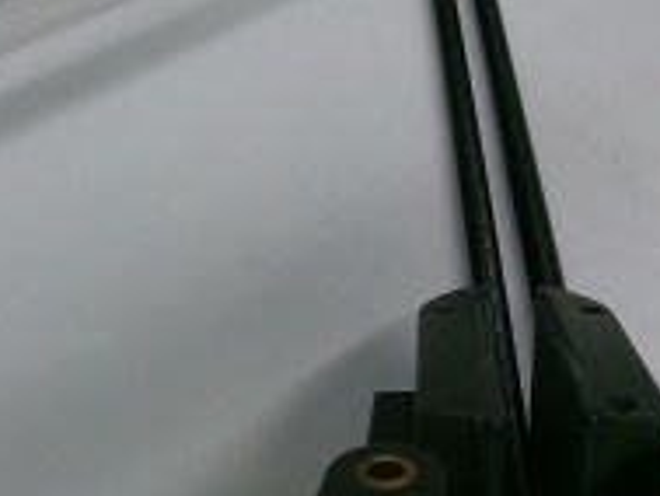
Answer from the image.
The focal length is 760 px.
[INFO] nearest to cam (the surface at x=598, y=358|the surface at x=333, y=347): the surface at x=598, y=358
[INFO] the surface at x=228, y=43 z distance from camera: 15 centimeters
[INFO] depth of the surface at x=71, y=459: 11 centimeters
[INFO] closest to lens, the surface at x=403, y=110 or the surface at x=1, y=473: the surface at x=1, y=473
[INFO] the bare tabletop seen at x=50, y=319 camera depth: 12 centimeters
